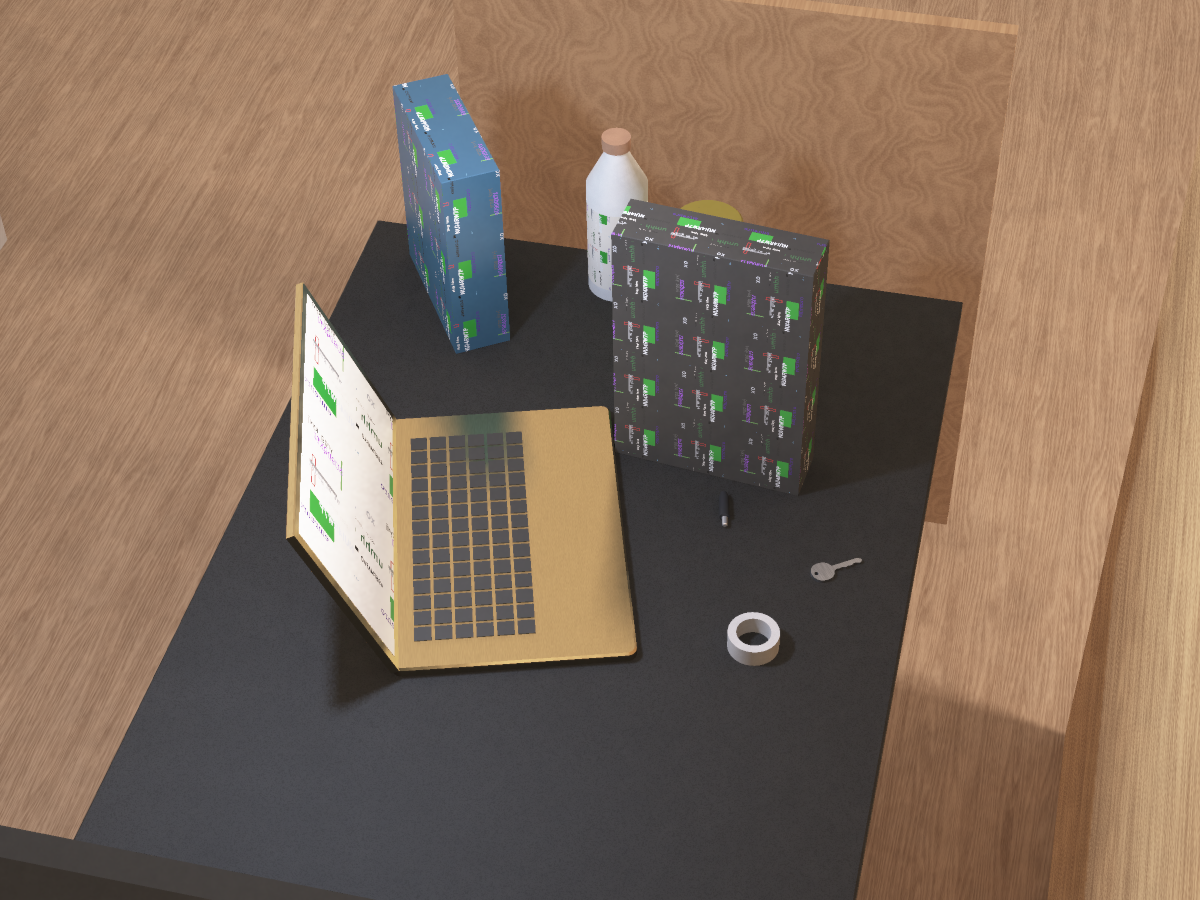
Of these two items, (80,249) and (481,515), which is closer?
(481,515)

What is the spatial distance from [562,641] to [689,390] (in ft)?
0.904

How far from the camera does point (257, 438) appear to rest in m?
3.176

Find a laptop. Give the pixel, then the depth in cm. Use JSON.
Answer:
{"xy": [455, 522], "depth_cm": 204.9}

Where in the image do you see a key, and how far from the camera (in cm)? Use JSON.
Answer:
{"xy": [829, 571], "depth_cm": 200.9}

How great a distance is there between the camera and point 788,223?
2.716 m

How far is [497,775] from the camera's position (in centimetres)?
185.4

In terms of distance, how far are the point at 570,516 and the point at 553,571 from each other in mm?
72

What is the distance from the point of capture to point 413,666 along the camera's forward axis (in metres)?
1.926

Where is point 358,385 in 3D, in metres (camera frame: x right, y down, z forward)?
(-0.235, -0.063, 2.074)

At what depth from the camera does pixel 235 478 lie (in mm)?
3118

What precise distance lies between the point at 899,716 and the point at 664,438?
0.851 meters

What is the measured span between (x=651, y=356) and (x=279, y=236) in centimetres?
161.7

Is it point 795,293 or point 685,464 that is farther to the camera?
point 685,464

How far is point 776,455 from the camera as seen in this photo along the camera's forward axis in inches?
80.90

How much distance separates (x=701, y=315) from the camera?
196.3cm

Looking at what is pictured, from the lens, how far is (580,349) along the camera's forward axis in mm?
2239

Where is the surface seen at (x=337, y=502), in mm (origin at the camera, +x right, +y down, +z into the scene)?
(-235, 47, 1912)

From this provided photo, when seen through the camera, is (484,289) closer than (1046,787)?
Yes
